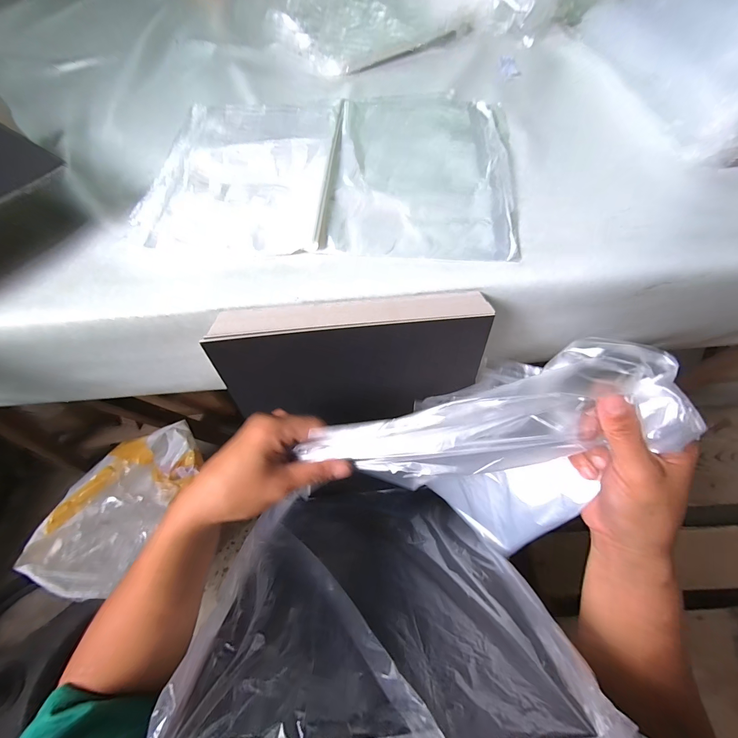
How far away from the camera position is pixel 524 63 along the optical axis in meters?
0.539

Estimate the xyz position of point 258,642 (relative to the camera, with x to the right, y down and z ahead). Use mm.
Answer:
(-78, 193, 225)

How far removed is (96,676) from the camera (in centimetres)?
24.5

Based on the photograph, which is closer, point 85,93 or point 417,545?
point 417,545

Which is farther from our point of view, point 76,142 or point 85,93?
point 85,93

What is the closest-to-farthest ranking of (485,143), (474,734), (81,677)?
(474,734)
(81,677)
(485,143)

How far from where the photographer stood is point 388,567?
0.320 metres

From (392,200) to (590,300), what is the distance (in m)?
0.238

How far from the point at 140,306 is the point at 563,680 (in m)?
0.442

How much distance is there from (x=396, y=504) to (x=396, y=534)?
8.6cm

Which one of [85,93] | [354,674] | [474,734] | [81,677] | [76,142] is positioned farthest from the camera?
[85,93]

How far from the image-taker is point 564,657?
210 millimetres

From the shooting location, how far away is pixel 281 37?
58.5cm

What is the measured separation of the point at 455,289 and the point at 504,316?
7.8 centimetres

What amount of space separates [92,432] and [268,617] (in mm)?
1041

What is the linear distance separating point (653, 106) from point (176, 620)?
78.4 centimetres

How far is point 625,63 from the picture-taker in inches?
18.26

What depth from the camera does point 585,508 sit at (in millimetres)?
242

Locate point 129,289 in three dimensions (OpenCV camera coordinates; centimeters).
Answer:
(-24.1, -8.0, 32.1)

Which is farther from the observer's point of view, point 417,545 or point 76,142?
point 76,142

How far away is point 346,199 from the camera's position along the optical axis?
36.4cm

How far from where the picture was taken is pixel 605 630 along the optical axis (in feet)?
0.791

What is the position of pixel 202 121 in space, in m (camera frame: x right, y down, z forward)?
(-0.241, -0.358, 0.461)
